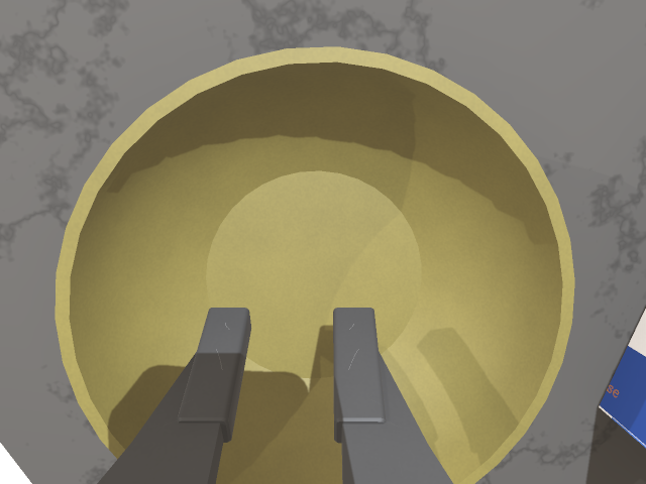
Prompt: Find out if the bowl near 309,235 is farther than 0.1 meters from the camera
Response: Yes.

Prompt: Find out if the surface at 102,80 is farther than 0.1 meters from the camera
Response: Yes.

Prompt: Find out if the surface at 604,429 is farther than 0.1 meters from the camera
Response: Yes.

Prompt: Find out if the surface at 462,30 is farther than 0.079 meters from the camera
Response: Yes.

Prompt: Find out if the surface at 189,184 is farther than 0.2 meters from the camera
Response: No.

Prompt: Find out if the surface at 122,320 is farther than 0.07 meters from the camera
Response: Yes.

